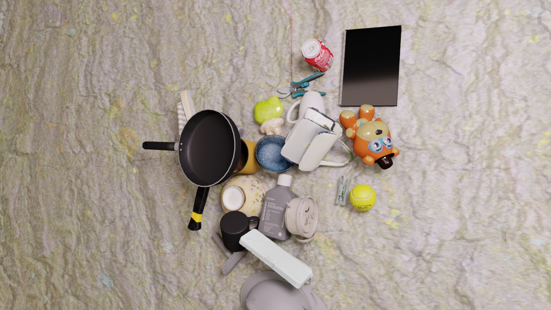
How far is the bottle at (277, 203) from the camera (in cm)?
108.3
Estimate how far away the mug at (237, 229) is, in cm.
109.6
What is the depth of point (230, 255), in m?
1.123
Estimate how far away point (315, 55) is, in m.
1.012
